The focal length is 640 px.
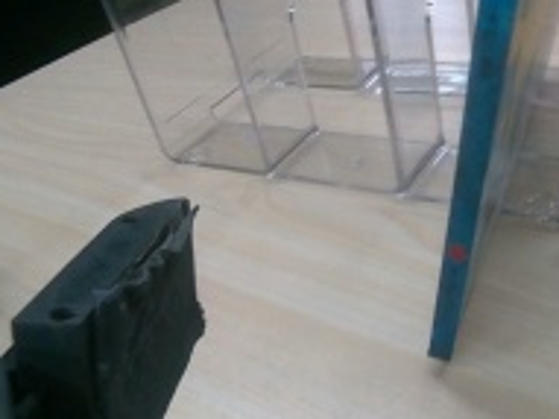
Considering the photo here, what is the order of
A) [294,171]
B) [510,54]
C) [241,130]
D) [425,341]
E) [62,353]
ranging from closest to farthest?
[62,353] → [510,54] → [425,341] → [294,171] → [241,130]

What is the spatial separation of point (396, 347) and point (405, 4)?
14.4 cm

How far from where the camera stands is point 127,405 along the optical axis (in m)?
0.076

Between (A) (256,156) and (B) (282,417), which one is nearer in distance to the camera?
(B) (282,417)

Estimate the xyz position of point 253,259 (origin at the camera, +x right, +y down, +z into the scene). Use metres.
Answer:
(-0.011, 0.022, 0.288)

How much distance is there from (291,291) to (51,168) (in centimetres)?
22.8

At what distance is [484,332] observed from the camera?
218mm

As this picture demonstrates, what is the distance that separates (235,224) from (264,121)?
0.178 ft

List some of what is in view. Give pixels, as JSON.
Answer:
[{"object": "organizer", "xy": [314, 30]}]

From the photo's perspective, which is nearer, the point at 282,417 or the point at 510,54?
the point at 510,54

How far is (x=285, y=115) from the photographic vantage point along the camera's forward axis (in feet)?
1.112

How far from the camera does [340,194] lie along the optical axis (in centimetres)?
31.2

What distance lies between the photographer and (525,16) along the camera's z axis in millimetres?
149

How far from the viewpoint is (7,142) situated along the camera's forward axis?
482 mm

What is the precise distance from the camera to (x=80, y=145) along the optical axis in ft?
1.449

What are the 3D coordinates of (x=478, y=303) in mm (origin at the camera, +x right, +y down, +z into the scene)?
(74, 35, 230)

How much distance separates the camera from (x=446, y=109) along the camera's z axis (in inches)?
12.69

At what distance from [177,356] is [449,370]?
14.1 centimetres
